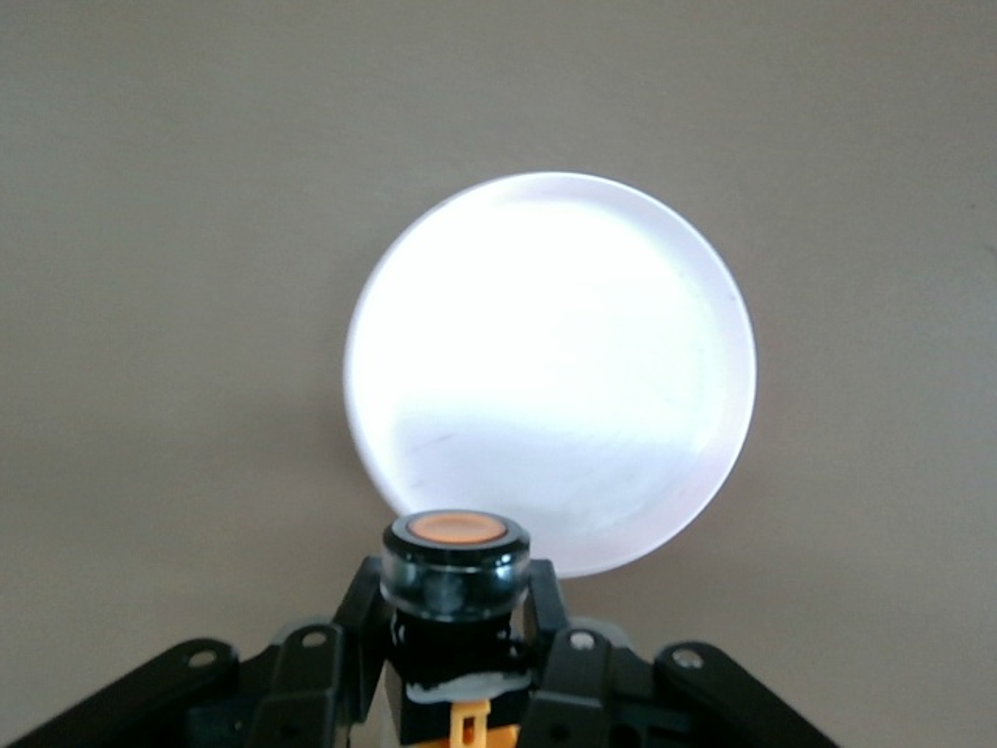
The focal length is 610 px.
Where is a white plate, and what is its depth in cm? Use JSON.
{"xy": [550, 366], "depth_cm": 29.1}
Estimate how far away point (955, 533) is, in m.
0.298
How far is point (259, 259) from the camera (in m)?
0.290
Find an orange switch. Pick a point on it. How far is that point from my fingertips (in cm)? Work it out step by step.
Where the fingertips would meet: at (462, 596), depth ≈ 16.4 cm
Orange switch: at (455, 563), depth ≈ 12.3 cm
Ahead = object depth - fingertip depth = 12.3 - 16.4 = -4.1 cm
Right of the fingertips ≈ 0.1 cm
Down from the fingertips ≈ -2.2 cm
Straight-line distance = √(ahead² + right² + down²) = √((-4.1)² + 0.1² + (-2.2)²) = 4.7 cm
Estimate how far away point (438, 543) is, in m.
0.127
